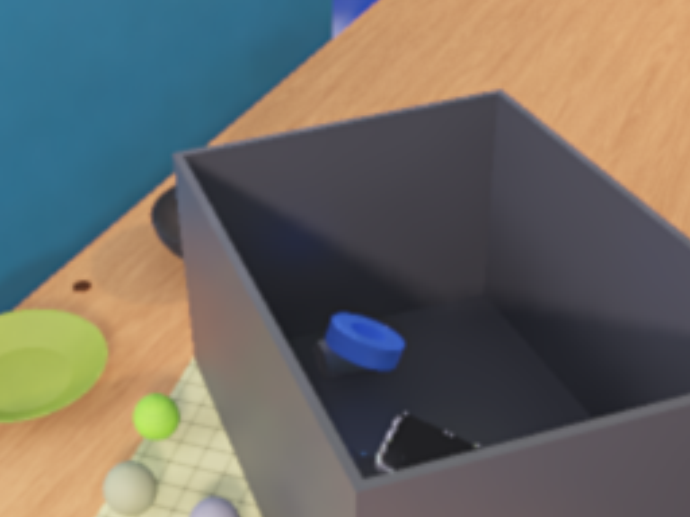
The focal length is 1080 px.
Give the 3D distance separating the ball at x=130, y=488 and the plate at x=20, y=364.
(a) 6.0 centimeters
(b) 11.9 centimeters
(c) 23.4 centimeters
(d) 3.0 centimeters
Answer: c
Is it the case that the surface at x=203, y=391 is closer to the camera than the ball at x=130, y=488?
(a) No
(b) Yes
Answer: a
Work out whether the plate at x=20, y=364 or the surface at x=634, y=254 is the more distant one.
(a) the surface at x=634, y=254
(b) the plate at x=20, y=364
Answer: b
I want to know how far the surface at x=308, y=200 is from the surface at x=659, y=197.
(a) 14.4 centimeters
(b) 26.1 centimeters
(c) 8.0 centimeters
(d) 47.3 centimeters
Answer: d
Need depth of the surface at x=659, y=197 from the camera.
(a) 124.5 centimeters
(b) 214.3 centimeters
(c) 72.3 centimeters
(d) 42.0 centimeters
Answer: a
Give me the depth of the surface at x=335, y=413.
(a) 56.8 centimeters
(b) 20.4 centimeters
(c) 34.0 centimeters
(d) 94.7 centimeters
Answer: d
